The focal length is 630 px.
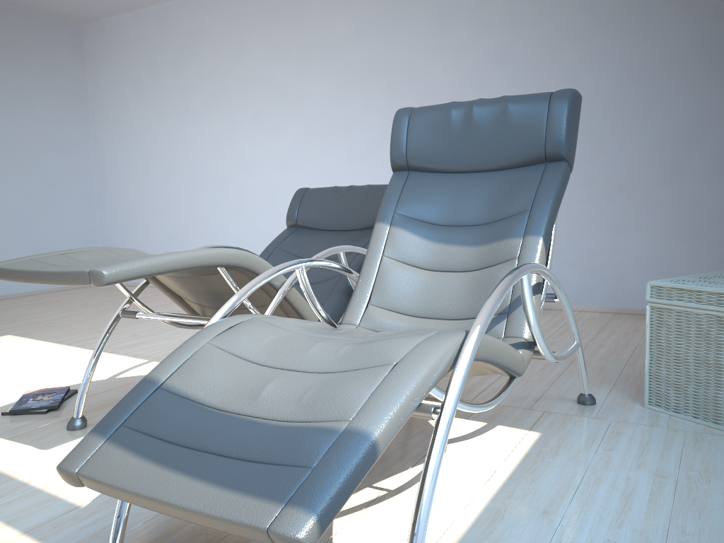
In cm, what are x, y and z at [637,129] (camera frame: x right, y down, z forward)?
(190, -98, 432)

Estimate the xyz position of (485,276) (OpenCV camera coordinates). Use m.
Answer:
(0.42, 0.02, 2.14)

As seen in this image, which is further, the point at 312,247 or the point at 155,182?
the point at 155,182

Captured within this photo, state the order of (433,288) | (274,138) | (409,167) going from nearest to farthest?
(433,288), (409,167), (274,138)

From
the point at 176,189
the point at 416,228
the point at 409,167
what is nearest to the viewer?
the point at 416,228

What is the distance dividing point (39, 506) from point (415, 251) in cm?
146

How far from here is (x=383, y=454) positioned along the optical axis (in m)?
2.13

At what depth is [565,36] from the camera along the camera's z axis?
4.49 metres

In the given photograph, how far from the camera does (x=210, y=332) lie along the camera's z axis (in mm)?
1627

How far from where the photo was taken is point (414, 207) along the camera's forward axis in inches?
96.1

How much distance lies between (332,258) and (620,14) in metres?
2.78

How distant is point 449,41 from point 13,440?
160 inches

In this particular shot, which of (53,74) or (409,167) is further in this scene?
(53,74)

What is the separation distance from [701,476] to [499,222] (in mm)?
1018

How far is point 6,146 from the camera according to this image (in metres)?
6.32

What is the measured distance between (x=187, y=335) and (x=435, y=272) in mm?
2479

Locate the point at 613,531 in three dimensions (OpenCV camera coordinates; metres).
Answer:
(0.64, 0.66, 1.60)

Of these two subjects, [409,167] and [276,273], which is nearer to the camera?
[276,273]

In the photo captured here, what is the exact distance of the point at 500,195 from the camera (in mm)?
2310

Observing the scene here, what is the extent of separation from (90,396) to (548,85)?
366 centimetres

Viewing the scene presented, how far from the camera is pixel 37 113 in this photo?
6.60 metres

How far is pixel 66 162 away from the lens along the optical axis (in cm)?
690

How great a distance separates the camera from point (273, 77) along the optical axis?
19.0ft
